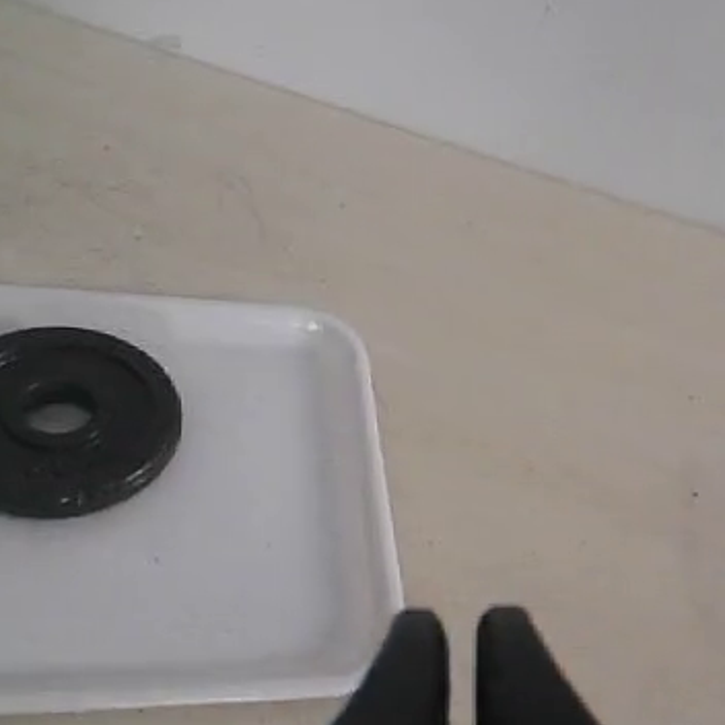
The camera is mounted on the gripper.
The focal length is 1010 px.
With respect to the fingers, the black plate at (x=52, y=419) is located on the left.
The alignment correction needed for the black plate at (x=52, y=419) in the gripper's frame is 16.4 cm to the left and 7.5 cm down.
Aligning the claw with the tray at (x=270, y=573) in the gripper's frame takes 7.5 cm to the left and 12.5 cm down.
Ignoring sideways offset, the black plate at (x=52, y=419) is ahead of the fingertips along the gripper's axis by 27.8 cm.
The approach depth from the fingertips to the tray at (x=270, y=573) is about 24.2 cm.
